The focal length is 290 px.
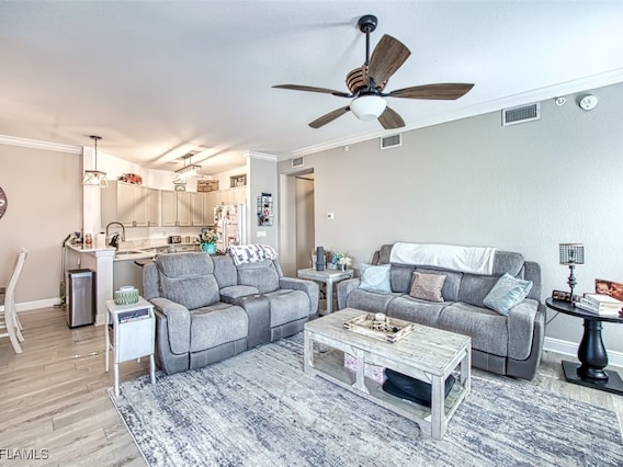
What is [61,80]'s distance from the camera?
9.27 feet

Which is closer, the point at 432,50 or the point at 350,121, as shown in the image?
the point at 432,50

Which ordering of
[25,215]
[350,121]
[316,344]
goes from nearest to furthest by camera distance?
[316,344]
[350,121]
[25,215]

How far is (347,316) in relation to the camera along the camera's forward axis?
2793mm

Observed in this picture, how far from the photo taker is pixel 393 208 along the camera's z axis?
4.26 metres

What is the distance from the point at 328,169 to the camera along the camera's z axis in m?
5.10

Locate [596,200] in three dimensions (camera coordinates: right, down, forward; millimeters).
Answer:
(2782, -328, 2747)

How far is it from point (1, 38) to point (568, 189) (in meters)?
4.99

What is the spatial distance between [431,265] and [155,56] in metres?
3.52

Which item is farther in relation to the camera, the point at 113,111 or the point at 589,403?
the point at 113,111

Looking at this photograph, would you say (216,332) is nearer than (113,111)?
Yes

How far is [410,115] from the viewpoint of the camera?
373cm

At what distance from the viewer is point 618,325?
2696 mm

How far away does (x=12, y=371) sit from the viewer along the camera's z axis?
113 inches

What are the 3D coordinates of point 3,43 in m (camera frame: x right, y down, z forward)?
(-2.26, -1.40, 2.26)

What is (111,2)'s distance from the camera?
1.86m

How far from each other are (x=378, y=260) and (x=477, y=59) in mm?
2589

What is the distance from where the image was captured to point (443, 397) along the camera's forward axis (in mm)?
1776

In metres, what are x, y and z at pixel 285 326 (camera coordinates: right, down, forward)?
(-0.29, 1.08, 3.43)

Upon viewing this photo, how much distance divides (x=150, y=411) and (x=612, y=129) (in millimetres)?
4640

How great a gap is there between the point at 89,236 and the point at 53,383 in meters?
2.96

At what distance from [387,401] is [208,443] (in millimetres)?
1195

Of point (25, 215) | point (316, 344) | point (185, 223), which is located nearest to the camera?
point (316, 344)
